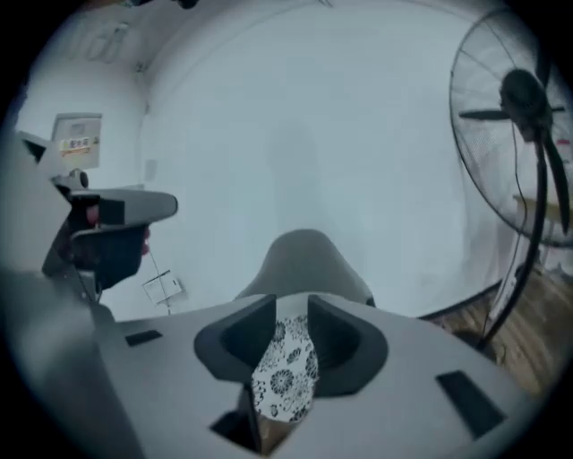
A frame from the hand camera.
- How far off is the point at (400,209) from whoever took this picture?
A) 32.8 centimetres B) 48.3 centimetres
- B
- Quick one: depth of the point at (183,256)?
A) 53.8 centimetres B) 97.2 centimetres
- B
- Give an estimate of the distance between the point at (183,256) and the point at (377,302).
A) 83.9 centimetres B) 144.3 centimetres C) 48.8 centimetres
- B
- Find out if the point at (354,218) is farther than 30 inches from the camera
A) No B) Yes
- A
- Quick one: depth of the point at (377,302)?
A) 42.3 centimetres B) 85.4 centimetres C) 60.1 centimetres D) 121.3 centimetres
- C
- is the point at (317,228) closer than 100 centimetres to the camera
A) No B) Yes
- B
